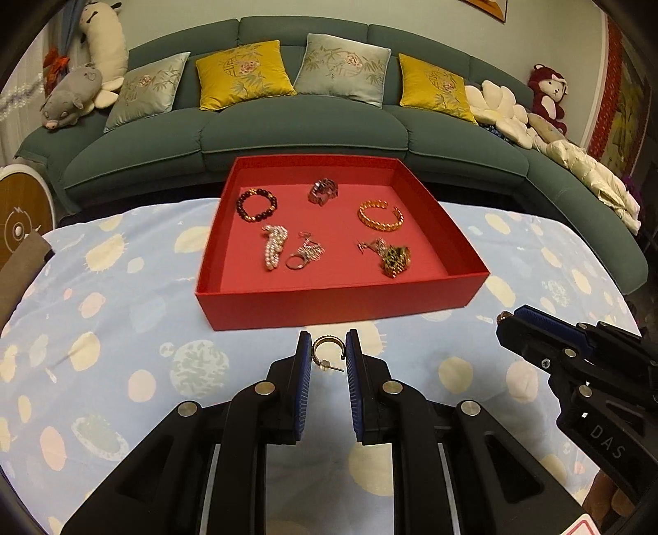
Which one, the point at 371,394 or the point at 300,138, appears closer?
the point at 371,394

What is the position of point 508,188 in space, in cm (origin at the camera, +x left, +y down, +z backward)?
(-84.8, -41.9, -94.2)

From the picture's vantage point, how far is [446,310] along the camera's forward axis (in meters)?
0.23

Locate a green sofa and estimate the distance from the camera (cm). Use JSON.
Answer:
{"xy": [304, 132], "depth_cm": 70.9}

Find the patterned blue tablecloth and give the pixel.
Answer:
[103,329]

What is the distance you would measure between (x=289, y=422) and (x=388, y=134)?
0.90 meters

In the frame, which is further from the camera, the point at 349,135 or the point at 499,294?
the point at 349,135

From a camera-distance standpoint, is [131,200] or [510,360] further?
[131,200]

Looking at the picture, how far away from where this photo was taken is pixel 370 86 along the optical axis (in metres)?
0.92

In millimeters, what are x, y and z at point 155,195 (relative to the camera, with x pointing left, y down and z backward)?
(712, -333, -824)

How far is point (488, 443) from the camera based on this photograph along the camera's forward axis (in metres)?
0.05

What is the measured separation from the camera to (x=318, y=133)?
0.72 m

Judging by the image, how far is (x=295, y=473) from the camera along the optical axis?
128 millimetres

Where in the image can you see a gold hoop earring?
[325, 350]

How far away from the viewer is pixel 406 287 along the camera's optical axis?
186 millimetres

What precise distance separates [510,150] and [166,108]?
1.57 m

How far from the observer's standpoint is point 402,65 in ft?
3.14

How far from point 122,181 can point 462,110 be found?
5.018ft

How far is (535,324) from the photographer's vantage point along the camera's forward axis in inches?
4.45

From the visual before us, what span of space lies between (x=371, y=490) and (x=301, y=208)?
30.8 cm
